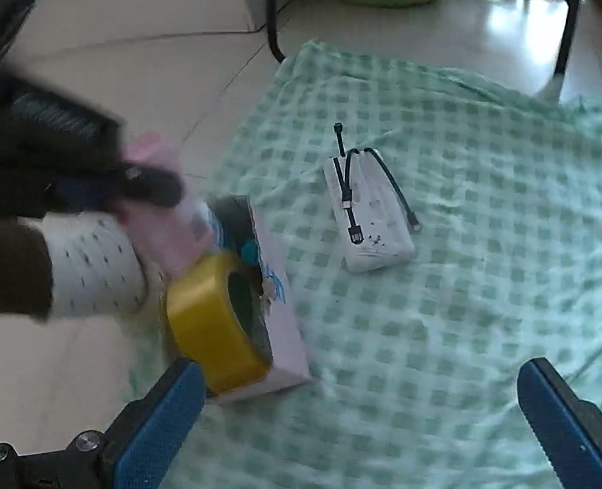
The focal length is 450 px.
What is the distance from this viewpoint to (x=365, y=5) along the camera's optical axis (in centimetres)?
63.2

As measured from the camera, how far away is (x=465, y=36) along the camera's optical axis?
548 millimetres

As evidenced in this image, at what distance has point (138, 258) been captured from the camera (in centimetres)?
45.7

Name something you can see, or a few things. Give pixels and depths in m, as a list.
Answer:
- power bank (370,212): 0.451 m
- tape roll (209,323): 0.325 m
- cardboard box (285,335): 0.371 m

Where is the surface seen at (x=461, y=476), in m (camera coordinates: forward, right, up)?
(0.335, 0.152, -0.230)

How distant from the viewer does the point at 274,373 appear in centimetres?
33.1

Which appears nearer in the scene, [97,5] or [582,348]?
[582,348]

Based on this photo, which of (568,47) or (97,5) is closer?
(568,47)

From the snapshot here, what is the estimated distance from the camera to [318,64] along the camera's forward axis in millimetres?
576

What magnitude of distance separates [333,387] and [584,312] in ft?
0.931

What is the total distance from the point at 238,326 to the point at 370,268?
0.172 m

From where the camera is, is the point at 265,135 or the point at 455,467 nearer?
the point at 455,467

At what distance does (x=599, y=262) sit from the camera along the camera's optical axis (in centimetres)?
36.9

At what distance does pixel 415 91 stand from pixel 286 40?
10.54 inches

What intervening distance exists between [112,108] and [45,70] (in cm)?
49.5

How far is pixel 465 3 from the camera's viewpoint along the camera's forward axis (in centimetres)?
58.0

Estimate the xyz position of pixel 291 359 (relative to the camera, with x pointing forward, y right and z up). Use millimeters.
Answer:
(361, -10, -103)

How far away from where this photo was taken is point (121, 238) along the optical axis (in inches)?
17.15
